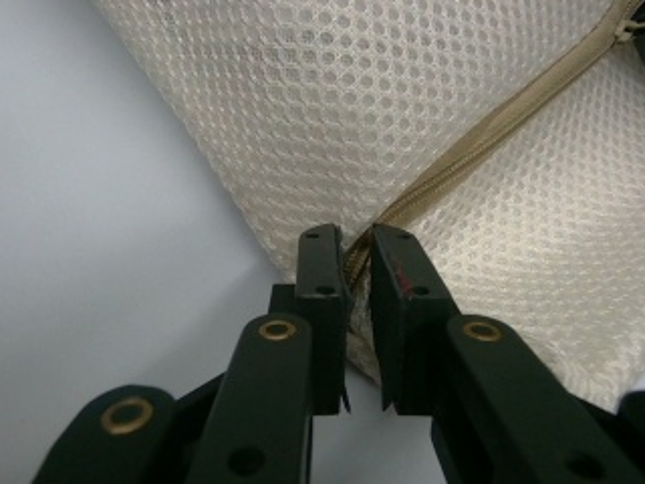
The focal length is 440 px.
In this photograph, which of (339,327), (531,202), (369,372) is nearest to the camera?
(339,327)

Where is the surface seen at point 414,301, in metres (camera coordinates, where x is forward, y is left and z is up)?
(0.072, -0.015, -0.010)

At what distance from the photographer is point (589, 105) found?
143mm

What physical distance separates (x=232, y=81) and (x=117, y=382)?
8.1 centimetres

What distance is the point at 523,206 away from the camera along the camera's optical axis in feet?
0.396

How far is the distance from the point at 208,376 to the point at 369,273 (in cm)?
4.8

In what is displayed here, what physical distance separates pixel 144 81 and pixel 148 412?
115 mm

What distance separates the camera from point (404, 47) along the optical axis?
0.107 meters

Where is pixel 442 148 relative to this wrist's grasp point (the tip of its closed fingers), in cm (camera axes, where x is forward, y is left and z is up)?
(0.0, -2.4, 3.1)

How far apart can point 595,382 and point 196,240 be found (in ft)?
0.339

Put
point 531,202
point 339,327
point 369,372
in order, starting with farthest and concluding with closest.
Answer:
point 531,202 > point 369,372 > point 339,327

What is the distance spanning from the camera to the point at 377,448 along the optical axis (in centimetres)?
10.5

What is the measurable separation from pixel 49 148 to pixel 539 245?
14.1cm

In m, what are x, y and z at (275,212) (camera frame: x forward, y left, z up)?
(0.102, 0.011, 0.007)

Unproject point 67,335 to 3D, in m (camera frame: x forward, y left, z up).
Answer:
(0.106, 0.064, -0.023)

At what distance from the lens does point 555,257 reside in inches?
4.65

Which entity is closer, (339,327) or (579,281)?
(339,327)

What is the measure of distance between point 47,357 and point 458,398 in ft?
0.313

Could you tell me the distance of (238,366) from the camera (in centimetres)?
6.0

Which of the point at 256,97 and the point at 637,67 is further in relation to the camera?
the point at 637,67

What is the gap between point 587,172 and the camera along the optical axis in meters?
0.133

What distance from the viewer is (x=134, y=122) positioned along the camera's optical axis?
5.15 inches

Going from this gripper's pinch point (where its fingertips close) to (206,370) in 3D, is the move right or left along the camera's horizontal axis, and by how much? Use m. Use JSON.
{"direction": "left", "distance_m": 0.036}

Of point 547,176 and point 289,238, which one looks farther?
point 547,176

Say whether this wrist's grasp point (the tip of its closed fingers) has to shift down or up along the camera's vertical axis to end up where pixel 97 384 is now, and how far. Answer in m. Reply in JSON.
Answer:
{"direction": "down", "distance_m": 0.028}

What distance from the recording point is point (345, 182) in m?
0.098

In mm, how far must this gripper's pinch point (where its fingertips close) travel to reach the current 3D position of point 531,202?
54
